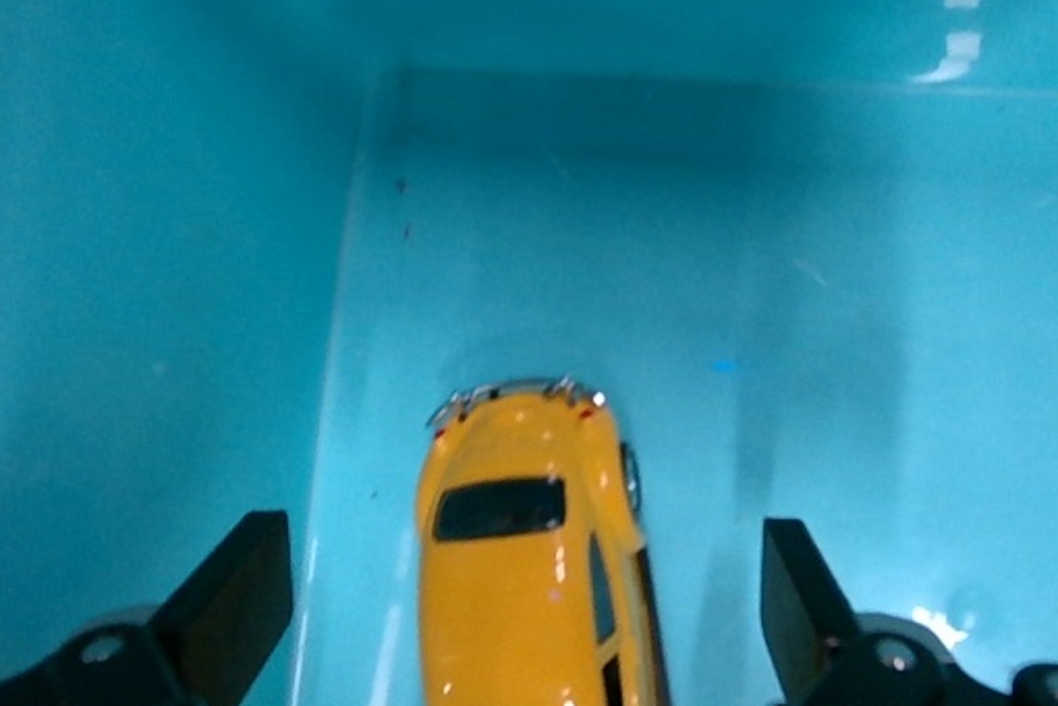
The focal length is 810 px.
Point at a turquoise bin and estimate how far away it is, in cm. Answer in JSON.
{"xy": [776, 92], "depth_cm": 18.5}
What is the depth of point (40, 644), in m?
0.12
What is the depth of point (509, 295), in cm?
19.1
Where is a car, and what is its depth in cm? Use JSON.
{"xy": [542, 644], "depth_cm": 14.1}
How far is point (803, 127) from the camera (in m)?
0.18
